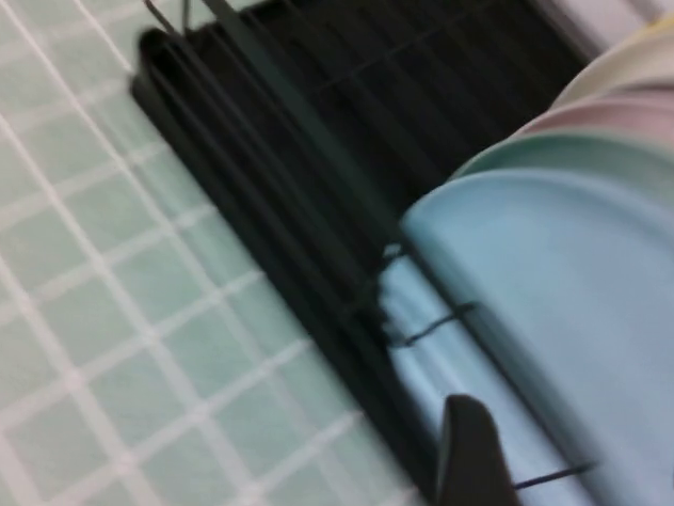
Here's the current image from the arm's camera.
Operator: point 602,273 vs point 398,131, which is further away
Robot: point 398,131
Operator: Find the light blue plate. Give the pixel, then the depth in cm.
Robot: 550,275, 27.8 cm
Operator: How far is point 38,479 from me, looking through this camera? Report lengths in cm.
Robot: about 30.9 cm
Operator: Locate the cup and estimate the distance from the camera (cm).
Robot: No cup in view, so I can't say.
